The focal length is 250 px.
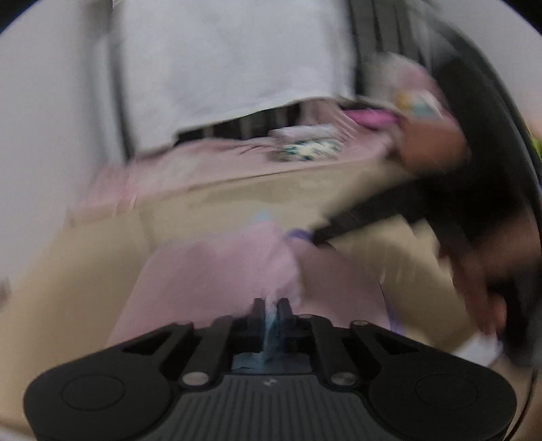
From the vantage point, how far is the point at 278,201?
18.26 inches

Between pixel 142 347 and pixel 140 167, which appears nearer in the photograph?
pixel 142 347

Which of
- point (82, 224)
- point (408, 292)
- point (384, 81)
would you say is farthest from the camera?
point (384, 81)

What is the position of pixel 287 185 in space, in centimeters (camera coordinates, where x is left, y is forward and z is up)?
(-3.8, 55.4, 13.7)

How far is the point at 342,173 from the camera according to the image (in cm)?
62.2

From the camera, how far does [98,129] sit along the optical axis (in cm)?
66.6

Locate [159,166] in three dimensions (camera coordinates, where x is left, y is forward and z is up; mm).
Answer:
(338, 693, 243)

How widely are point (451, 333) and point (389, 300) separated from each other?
6.7 cm

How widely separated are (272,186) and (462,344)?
1.561 ft

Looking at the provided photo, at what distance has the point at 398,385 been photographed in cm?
5.4

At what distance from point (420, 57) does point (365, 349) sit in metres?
1.401

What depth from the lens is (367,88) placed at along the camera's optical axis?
2.709 ft

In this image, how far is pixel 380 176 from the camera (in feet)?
1.934

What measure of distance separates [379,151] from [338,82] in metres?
0.324

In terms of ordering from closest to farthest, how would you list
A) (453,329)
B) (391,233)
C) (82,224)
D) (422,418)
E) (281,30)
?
1. (422,418)
2. (453,329)
3. (391,233)
4. (82,224)
5. (281,30)

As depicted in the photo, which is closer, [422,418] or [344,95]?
[422,418]

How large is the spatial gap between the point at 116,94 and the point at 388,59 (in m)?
1.118

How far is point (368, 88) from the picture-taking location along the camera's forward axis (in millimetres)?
824

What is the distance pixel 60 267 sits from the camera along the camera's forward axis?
314mm

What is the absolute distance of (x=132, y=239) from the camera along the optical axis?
37.6cm

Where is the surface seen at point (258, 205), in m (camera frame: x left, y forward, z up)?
(0.022, 0.453, 0.074)

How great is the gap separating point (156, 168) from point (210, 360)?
743 millimetres

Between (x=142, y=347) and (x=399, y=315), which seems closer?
(x=142, y=347)
